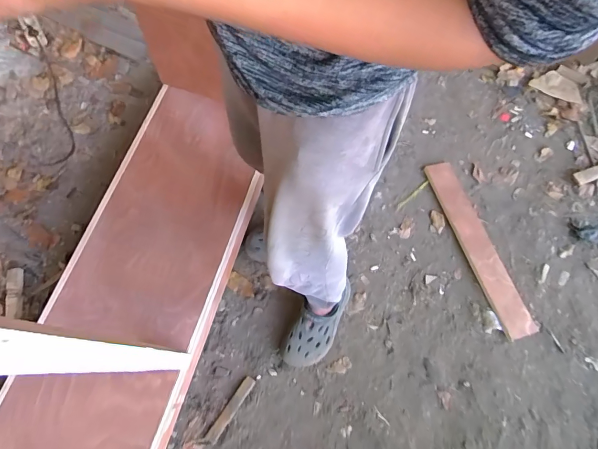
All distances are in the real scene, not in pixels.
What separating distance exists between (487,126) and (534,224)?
0.437 m

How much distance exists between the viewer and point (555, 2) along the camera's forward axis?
198 mm

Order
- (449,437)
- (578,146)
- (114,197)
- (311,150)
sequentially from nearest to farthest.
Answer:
(311,150), (449,437), (114,197), (578,146)

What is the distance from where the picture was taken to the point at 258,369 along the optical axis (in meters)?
1.068

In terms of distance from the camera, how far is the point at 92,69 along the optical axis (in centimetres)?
144.2

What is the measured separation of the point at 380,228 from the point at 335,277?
47.9cm

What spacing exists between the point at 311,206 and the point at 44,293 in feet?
3.337

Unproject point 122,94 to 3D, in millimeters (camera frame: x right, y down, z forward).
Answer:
(-661, -485, 1432)

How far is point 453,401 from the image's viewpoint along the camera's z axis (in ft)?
3.328

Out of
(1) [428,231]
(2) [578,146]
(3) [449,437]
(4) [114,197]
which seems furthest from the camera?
(2) [578,146]

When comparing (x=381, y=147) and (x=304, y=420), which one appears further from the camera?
(x=304, y=420)

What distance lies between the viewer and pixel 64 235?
1217 mm

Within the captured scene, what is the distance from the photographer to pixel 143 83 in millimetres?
1484

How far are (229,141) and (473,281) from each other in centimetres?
86.9

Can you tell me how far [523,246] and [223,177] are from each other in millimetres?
1011

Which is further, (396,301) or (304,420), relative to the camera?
(396,301)

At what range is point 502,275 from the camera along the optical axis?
1146mm

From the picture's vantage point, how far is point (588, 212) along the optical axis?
51.73 inches

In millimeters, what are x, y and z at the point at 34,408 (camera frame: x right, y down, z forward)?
(-620, 429, 905)

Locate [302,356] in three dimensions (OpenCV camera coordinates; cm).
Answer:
(0.9, 35.7, 103.6)

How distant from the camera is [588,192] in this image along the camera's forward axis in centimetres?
136.5

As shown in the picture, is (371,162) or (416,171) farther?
(416,171)

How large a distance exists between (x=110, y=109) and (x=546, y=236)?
1.600m
